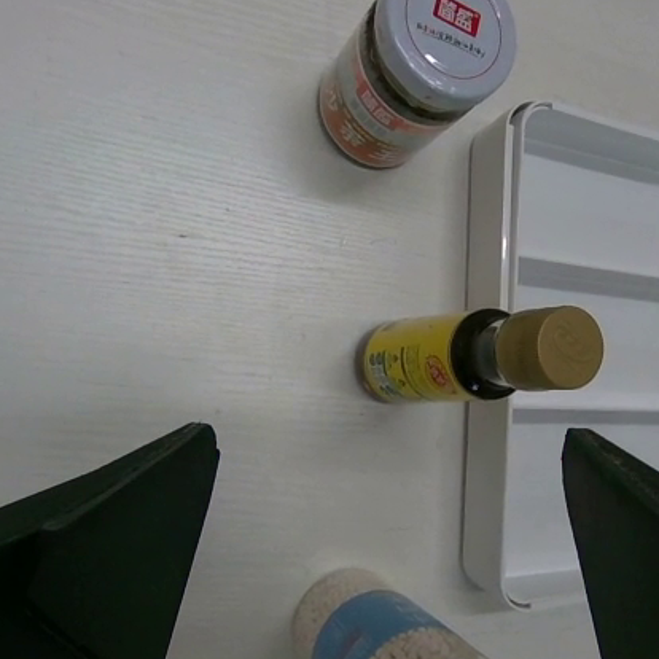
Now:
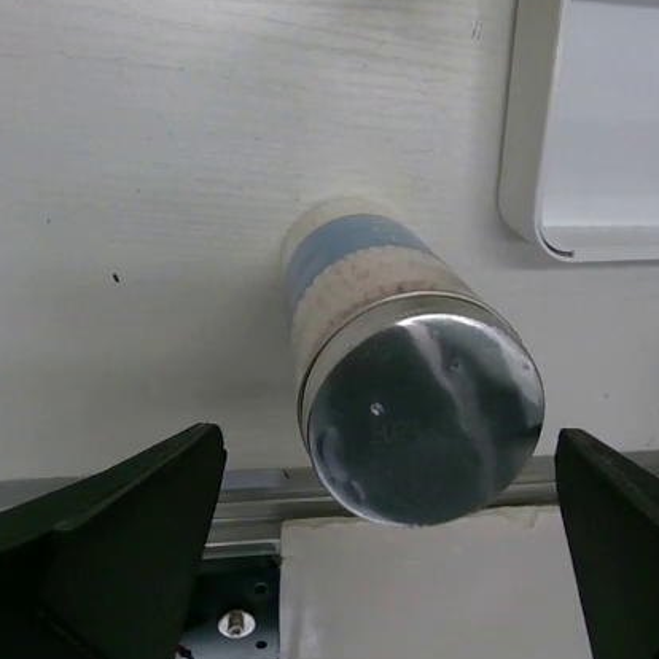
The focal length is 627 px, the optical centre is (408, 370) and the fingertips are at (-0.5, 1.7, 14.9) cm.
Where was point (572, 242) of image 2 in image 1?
[527, 594]
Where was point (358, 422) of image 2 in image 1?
out of view
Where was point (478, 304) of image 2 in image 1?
out of view
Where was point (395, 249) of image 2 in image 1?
[427, 631]
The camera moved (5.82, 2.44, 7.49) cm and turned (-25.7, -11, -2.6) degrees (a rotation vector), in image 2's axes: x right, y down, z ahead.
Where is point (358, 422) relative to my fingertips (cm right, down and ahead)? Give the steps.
Same point in image 1: out of view, so can't triangulate
Depth ≈ 14.1 cm
Right of the camera = (x − centre x) × depth / focal length = (358 − 408) × 14.1 / 627 = -1.1 cm
Down from the camera = (y − centre y) × depth / focal length = (422 − 370) × 14.1 / 627 = 1.2 cm
Offset = (right, down, depth) − fingertips = (-1.1, 1.2, 14.1) − (-0.5, 1.7, 14.9) = (-0.6, -0.5, -0.8) cm
Between the fingers? yes
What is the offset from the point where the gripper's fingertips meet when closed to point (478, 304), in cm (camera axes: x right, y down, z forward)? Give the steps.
Same point in image 1: out of view, so can't triangulate
Depth ≈ 14.8 cm
Right of the camera = (x − centre x) × depth / focal length = (478 − 408) × 14.8 / 627 = 1.7 cm
Down from the camera = (y − centre y) × depth / focal length = (304 − 370) × 14.8 / 627 = -1.6 cm
Offset = (right, down, depth) − fingertips = (1.7, -1.6, 14.8) − (-0.5, 1.7, 14.9) = (2.2, -3.3, -0.1) cm
Between the fingers? no
